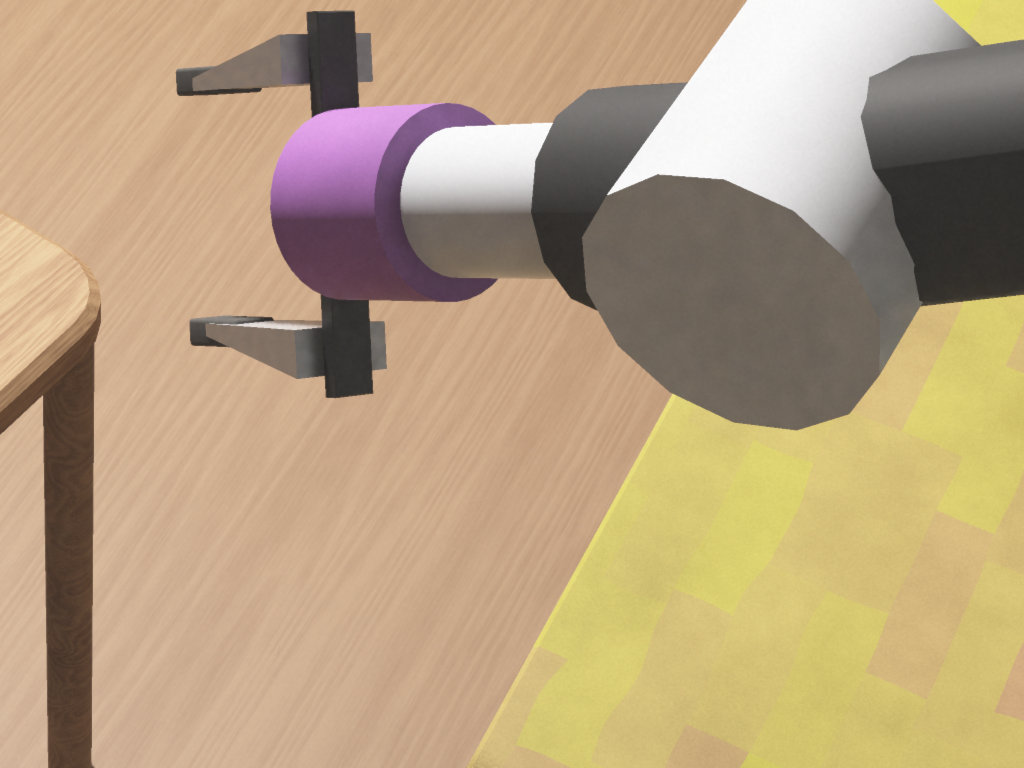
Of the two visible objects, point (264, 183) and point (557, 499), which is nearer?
point (557, 499)

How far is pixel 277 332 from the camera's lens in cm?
92.3

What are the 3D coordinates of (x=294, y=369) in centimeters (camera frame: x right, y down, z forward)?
(-6.8, -0.5, 91.6)

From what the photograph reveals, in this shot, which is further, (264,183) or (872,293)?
(264,183)

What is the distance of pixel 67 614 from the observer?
1754 mm

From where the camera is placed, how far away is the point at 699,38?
242.1cm

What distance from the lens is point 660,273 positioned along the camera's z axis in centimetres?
75.3

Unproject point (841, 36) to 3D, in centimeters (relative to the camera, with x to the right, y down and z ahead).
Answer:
(8.5, -8.9, 75.7)

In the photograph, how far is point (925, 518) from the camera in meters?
1.061

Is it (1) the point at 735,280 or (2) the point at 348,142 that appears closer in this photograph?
(1) the point at 735,280

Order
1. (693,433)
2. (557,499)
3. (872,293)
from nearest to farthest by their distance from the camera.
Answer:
(872,293) → (693,433) → (557,499)

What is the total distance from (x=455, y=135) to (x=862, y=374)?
0.570ft

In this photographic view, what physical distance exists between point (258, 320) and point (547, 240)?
180 mm

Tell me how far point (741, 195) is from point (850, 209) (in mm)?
28

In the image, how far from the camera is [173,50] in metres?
2.342

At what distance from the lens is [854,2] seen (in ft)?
2.514

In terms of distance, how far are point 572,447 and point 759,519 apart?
107.5 centimetres

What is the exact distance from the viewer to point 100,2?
236.8 cm

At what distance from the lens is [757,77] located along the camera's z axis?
2.461 feet

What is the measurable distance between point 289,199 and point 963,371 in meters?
0.327

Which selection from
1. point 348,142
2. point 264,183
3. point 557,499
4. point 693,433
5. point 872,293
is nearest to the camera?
point 872,293

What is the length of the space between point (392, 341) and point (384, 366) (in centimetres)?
123.5

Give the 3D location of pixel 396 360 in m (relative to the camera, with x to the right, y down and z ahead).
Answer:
(-0.085, -0.017, 2.161)
